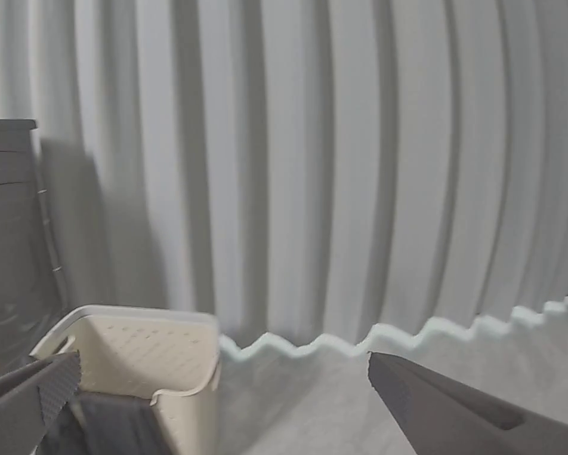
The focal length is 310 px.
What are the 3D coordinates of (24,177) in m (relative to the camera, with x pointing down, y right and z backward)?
(-0.124, -0.681, -0.633)

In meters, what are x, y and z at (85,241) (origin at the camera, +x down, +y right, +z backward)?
(0.060, -0.678, -0.931)

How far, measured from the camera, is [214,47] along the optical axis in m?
0.781

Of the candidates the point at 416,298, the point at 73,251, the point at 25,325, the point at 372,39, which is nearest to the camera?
the point at 25,325

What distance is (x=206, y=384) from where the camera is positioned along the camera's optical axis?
1.616ft

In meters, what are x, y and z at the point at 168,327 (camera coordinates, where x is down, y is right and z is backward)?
(0.246, -0.269, -0.698)

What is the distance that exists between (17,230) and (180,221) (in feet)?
1.541

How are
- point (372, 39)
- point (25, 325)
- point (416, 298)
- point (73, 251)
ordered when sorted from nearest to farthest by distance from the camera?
1. point (25, 325)
2. point (372, 39)
3. point (73, 251)
4. point (416, 298)

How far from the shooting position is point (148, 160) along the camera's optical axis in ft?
2.983

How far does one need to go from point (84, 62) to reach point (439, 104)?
111.1 centimetres

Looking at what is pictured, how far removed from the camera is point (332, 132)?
92.0cm

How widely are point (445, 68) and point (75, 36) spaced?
1.181 m

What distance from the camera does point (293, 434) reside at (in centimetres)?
75.9

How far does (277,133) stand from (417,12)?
0.580 metres

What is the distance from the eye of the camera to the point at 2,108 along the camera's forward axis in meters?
0.727

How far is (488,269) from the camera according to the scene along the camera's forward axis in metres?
1.104

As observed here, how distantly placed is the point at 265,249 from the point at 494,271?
885 millimetres

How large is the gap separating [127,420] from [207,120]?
31.04 inches

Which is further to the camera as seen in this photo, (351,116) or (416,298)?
(416,298)

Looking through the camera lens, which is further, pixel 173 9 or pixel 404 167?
pixel 404 167

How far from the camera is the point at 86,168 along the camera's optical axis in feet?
2.889

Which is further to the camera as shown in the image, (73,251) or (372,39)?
(73,251)

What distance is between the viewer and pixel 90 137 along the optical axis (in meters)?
0.835
